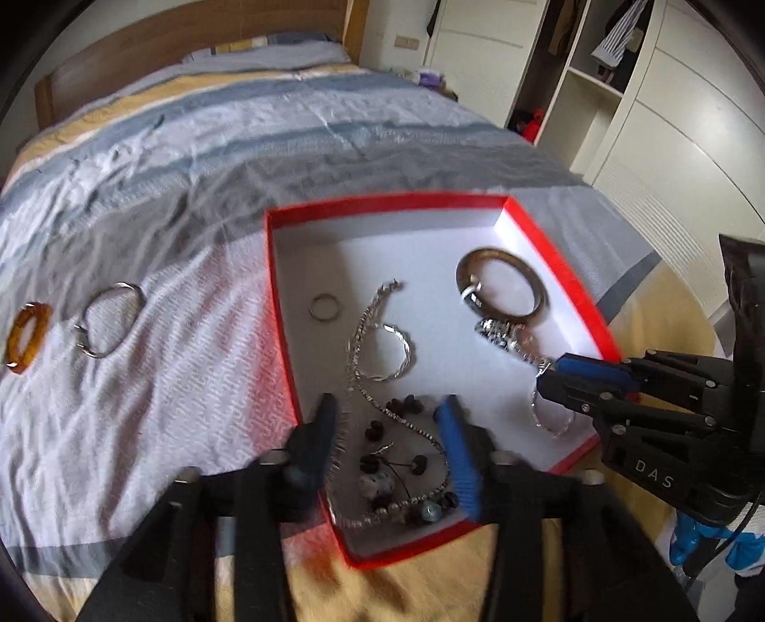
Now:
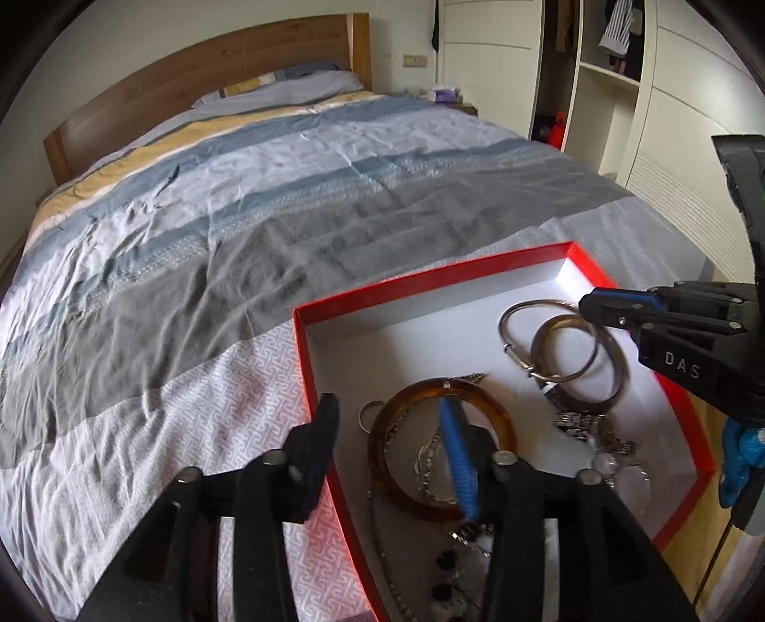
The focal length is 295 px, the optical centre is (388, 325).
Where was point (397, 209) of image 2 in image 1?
[361, 162]
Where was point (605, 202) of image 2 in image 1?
[557, 185]
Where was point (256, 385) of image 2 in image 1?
[223, 281]
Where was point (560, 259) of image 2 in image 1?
[497, 208]
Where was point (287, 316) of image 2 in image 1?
[258, 228]
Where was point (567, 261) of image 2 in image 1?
[504, 212]
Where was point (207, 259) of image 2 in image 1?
[189, 189]
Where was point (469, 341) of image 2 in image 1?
[407, 259]
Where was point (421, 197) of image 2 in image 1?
[384, 156]
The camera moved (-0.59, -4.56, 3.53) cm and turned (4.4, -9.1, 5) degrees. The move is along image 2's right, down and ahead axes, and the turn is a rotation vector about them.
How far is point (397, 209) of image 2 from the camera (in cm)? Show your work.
In image 1: (361, 162)
Lens distortion: too large to triangulate
Estimated depth ~ 29.0 cm
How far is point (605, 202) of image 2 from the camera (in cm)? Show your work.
In image 1: (557, 185)
Lens distortion: too large to triangulate
Estimated depth ~ 32.7 cm
